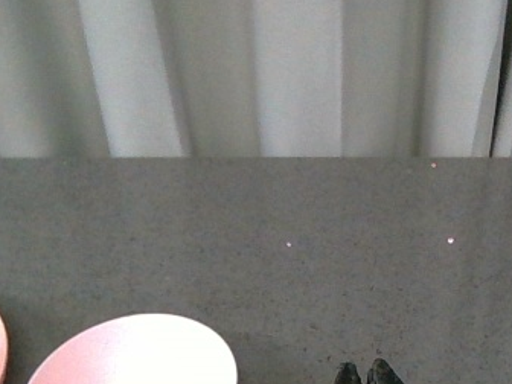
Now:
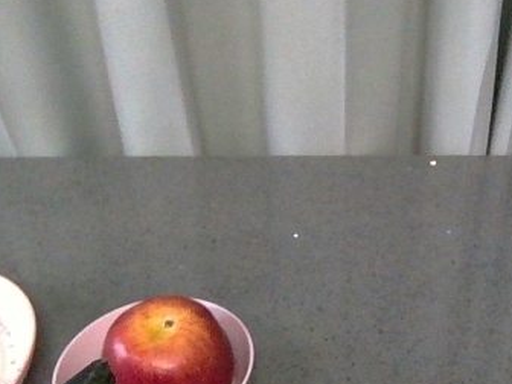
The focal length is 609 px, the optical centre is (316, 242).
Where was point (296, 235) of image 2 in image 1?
[289, 244]
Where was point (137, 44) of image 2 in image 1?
[123, 41]
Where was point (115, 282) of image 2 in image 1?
[96, 296]
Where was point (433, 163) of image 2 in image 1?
[434, 166]
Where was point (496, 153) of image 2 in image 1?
[499, 154]
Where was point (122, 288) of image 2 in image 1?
[104, 302]
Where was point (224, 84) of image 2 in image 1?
[215, 83]
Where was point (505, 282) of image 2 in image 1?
[510, 297]
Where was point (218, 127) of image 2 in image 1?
[209, 127]
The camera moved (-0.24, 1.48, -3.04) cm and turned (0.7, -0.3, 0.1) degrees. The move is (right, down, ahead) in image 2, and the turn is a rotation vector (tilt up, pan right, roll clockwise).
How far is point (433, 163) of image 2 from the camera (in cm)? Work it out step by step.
Same point in image 1: (434, 166)
Lens distortion: small
Without the rotation = (434, 166) rotated by (-0.7, 0.3, -0.1) degrees = (437, 173)
Disparity in y = 173 − 163 = 10 px
Pixels from centre = 173 − 242 = -69 px
Depth = (focal length × move down − pixels from centre × move ahead) / disparity = (609 × 1.48 − (-69) × (-3.04)) / 10 = (901.32 − 209.76) / 10 = 691.56 / 10 = 69.2 cm
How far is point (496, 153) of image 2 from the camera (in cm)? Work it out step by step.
Same point in image 1: (499, 154)
Lens distortion: small
Without the rotation = (499, 154) rotated by (-0.7, 0.3, -0.1) degrees = (502, 161)
Disparity in y = 161 − 153 = 8 px, too small to triangulate
Depth ≈ 70.3 cm
